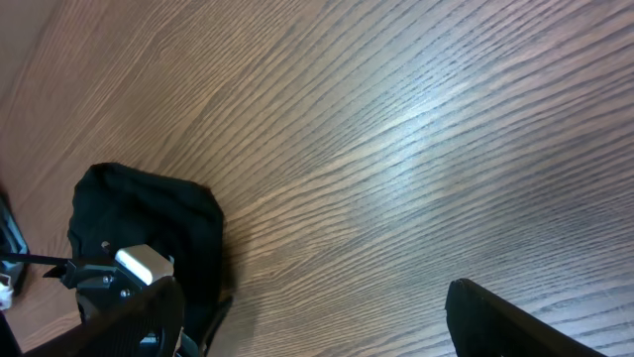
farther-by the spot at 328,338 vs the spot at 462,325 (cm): 23.1
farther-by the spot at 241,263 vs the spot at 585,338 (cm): 13.4
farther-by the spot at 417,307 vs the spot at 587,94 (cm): 7.0
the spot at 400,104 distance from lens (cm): 25.3
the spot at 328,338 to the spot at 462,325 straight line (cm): 26.1
